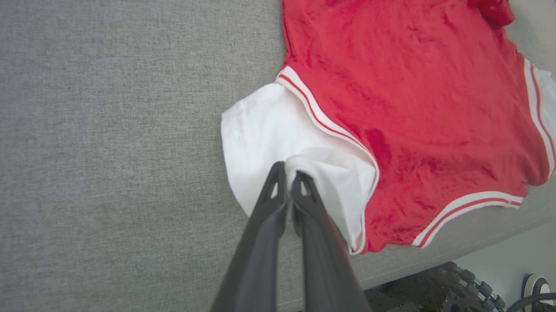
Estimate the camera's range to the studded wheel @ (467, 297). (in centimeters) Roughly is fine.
The camera is 39 cm from the studded wheel @ (467, 297).

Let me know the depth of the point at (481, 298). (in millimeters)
It's 394 mm away.

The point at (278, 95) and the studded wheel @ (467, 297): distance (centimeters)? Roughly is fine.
Roughly 51 cm.

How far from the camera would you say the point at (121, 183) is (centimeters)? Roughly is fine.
Its depth is about 14 cm.

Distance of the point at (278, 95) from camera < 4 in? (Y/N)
N

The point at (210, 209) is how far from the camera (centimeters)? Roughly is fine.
The camera is 16 cm from the point at (210, 209).

